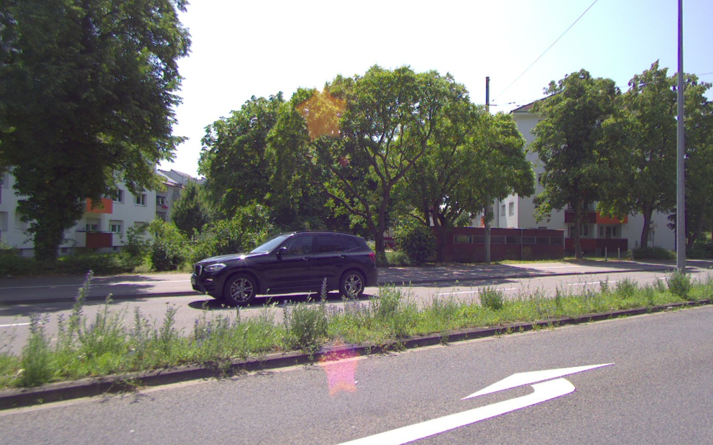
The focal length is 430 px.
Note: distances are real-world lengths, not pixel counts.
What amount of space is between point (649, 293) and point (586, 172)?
21806 mm

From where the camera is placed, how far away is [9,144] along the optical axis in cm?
1372

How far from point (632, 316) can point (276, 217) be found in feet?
50.6

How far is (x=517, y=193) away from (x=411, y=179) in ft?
69.1

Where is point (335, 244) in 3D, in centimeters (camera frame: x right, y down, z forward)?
(-55, 56, 1140)

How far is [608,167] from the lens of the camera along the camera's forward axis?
2998cm

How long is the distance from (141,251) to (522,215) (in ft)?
125

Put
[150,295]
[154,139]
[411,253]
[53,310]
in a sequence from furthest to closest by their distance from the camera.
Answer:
[411,253]
[154,139]
[150,295]
[53,310]

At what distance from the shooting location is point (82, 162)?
1470 cm

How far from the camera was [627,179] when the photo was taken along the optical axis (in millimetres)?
32525

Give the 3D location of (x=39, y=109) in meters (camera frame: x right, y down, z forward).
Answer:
(-9.82, -3.36, 13.27)

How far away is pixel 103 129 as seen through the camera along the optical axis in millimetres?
16472

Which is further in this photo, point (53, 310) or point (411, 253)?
point (411, 253)

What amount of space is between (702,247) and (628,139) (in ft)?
61.8

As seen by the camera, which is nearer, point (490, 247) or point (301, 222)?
point (301, 222)

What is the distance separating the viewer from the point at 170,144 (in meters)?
16.5

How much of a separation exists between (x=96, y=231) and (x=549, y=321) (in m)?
35.6

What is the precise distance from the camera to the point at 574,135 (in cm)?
2964

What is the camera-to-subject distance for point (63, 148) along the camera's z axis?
14.3 metres

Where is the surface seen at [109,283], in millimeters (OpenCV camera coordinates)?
(-6839, 1624, 11818)

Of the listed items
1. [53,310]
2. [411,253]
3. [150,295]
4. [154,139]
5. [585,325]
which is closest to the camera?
[585,325]

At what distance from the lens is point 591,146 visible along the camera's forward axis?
3127cm

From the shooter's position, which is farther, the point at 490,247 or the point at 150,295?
the point at 490,247
